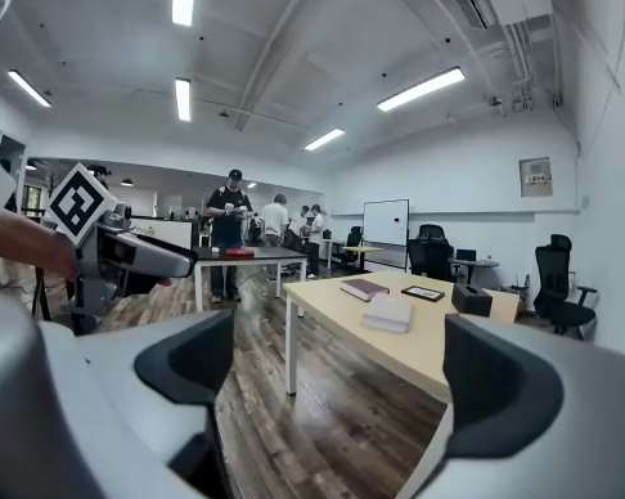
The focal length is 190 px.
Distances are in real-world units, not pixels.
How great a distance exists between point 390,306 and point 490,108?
3541mm

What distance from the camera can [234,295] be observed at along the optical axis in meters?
2.677

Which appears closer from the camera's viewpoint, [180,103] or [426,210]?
[180,103]

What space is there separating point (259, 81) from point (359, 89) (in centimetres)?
175.5

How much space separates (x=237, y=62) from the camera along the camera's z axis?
2107mm

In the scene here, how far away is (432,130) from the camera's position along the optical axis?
2806 mm

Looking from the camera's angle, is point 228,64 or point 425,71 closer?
point 425,71

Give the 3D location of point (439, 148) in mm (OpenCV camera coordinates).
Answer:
(2273, -1785, 2761)

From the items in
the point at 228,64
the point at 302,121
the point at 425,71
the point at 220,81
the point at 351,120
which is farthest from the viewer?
the point at 302,121

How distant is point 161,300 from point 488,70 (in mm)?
5199

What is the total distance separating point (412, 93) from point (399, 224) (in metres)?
2.331

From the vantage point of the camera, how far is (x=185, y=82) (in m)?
1.742

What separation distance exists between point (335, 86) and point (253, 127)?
2.472 m

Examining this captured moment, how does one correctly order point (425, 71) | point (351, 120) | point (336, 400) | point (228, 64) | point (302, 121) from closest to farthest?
1. point (336, 400)
2. point (425, 71)
3. point (228, 64)
4. point (351, 120)
5. point (302, 121)

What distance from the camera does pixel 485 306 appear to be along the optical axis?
0.610m

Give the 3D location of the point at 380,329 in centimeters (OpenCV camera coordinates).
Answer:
(22.5, 28.1, 62.9)

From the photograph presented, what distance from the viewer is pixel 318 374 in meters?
1.340

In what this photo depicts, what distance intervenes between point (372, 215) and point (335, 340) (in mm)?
3028

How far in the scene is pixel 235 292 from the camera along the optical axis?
268.9 cm

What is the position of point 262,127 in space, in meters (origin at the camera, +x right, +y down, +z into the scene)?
(-1.289, -2.946, 4.190)

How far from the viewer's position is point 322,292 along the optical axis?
3.321 ft

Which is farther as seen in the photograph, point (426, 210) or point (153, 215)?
point (153, 215)

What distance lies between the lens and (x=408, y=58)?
161.9cm
